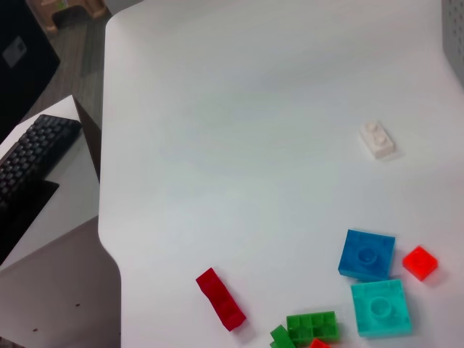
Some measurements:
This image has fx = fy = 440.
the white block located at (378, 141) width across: 0.018 m
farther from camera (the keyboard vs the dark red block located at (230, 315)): The keyboard
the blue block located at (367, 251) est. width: 0.032 m
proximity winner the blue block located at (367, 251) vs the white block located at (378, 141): The blue block
